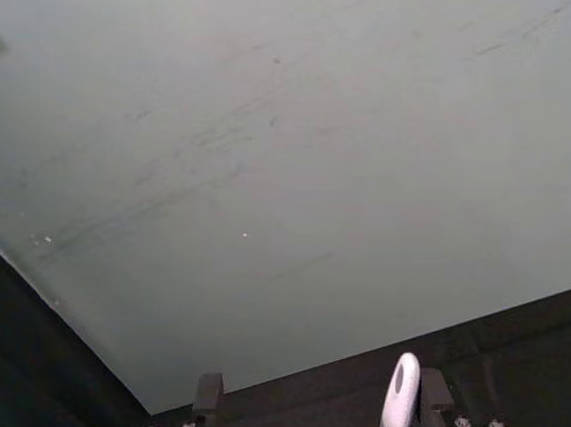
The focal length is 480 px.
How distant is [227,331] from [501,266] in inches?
18.64

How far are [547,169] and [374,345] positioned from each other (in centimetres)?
39.8

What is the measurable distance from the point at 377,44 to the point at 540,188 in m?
0.306

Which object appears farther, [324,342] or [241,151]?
[324,342]

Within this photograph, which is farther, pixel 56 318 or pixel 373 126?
pixel 56 318

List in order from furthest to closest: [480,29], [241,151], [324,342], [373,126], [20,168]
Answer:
[324,342] → [20,168] → [241,151] → [373,126] → [480,29]

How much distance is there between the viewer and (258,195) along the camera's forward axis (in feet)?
2.383

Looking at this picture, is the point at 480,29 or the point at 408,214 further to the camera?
the point at 408,214

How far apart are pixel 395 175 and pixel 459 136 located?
101mm

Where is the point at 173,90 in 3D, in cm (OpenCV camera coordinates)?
(-15.7, -17.3, 66.7)

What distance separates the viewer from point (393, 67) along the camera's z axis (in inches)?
24.18

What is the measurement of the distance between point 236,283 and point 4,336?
0.420 m

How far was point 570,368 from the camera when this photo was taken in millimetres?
334

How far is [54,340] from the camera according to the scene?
857 mm

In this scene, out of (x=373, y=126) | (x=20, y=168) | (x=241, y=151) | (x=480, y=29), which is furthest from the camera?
(x=20, y=168)

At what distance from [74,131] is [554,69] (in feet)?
2.189

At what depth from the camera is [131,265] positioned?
82.2cm

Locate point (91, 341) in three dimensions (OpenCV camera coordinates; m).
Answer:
(-0.375, 0.248, 0.925)

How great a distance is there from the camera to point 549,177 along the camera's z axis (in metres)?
0.654

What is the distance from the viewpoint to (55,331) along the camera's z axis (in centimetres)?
85.8

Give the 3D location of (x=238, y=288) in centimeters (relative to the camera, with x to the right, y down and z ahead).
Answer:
(-7.9, 12.7, 81.4)

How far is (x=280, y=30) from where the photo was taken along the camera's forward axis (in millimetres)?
612

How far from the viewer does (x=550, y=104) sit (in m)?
0.610
